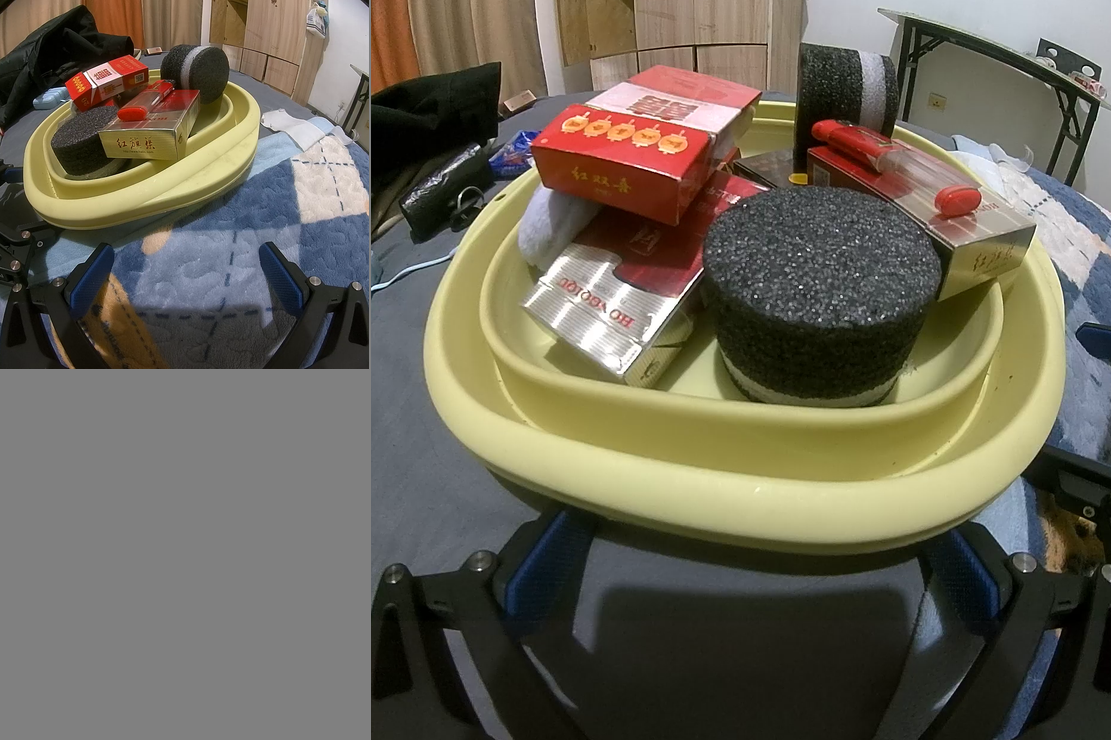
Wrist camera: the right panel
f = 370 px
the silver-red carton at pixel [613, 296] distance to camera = 11.3 centimetres
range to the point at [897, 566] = 9.2 centimetres
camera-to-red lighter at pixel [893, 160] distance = 11.7 centimetres
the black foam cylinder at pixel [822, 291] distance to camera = 7.7 centimetres
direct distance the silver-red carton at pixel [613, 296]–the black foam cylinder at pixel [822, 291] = 6.9 centimetres
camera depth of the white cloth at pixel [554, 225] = 11.5 centimetres
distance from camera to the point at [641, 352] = 10.6 centimetres
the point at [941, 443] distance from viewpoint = 9.5 centimetres
